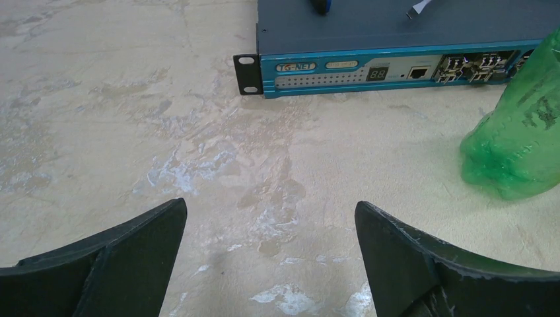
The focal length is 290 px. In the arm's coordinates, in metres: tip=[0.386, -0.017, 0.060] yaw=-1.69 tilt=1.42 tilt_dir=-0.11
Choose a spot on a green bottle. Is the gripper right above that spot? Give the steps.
Green bottle: at (510, 148)
Where the gripper would land: (275, 237)
Gap right in the image ≈ 0.138 m
Gap up in the image ≈ 0.035 m
Image right, in the arm's axes = (cos(yaw), sin(yaw)) = (cos(-1.69), sin(-1.69)) = (-0.119, -0.993)
Image up, in the arm's axes = (-sin(yaw), cos(yaw)) = (0.993, -0.119)
Move = gap right × image right + gap up × image up = 0.138 × (-0.119, -0.993) + 0.035 × (0.993, -0.119) = (0.018, -0.141) m
Goal = tip + move = (0.386, -0.017) + (0.018, -0.141) = (0.404, -0.158) m
Length of the move = √(0.018² + (-0.141)²) = 0.142 m
Lined up (within 0.02 m)? 0.142 ≥ 0.02, so no
